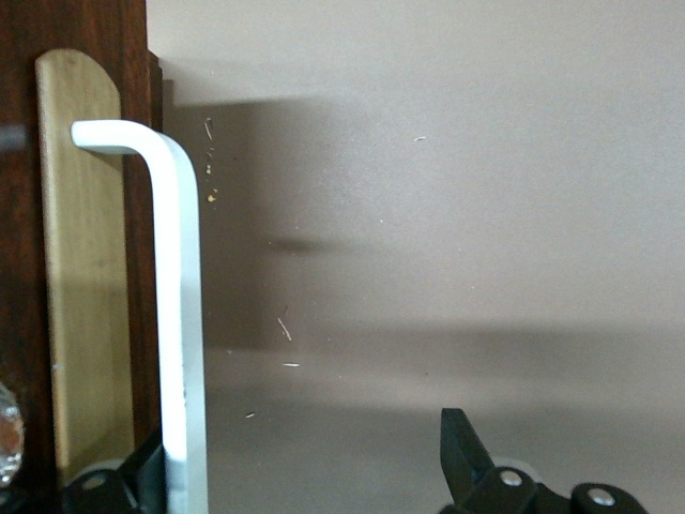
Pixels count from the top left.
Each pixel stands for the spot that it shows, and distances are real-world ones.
distance from pixel (103,498) to pixel (592,335)	24.9 centimetres
distance from pixel (191,441) to pixel (271,386)	16.0 centimetres
distance from pixel (88,317) to pixel (75,349)	1.0 centimetres
distance camera to pixel (103,498)	9.7 centimetres
pixel (592,335) camera depth	24.2 centimetres
